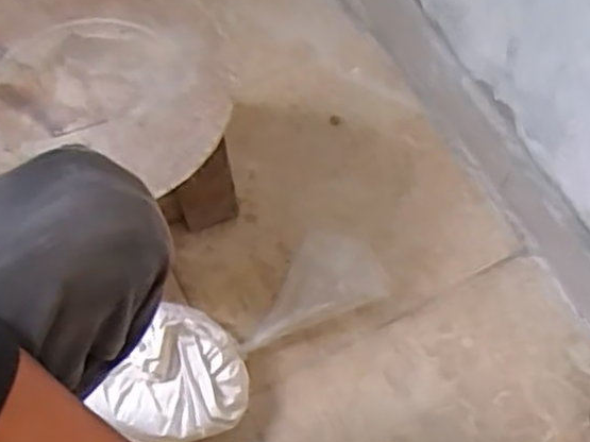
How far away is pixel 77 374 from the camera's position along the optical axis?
419 millimetres

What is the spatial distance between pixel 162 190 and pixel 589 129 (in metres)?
0.344

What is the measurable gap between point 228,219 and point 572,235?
0.314 m

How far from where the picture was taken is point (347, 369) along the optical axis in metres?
0.701

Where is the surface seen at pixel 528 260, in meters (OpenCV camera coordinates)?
(0.219, 0.037, 0.743)

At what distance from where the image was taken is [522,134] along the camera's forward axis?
71.1 centimetres

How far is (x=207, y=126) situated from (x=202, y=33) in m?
0.089

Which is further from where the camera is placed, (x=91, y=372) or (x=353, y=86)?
(x=353, y=86)

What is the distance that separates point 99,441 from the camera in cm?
37.0

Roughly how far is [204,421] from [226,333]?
0.080 m

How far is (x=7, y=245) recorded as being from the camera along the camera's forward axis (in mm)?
392

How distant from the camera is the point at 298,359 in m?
0.702

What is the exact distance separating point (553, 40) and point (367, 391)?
332 millimetres

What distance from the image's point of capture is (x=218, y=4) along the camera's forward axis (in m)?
0.891

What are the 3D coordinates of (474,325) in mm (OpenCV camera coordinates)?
(163, 95, 721)

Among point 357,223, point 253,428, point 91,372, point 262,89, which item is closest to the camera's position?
point 91,372

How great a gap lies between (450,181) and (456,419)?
0.233m

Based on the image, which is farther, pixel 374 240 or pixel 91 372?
pixel 374 240

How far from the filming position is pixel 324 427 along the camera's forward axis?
0.683m

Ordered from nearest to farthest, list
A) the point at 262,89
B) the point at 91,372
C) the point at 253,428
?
the point at 91,372 < the point at 253,428 < the point at 262,89

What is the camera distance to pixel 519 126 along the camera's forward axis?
70.9cm

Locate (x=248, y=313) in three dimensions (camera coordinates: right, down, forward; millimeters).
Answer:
(-42, 84, 711)
